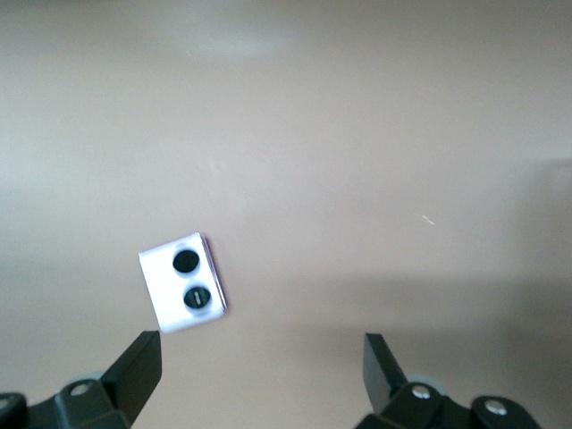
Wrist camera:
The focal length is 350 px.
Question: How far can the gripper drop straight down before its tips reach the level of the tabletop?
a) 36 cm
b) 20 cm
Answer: b

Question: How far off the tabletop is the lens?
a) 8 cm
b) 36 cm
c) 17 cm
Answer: b

